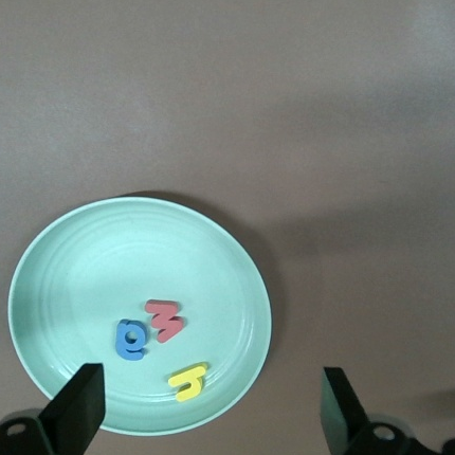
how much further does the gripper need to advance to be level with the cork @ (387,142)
not in the image

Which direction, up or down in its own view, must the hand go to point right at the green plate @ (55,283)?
up

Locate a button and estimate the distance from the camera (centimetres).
no button in view

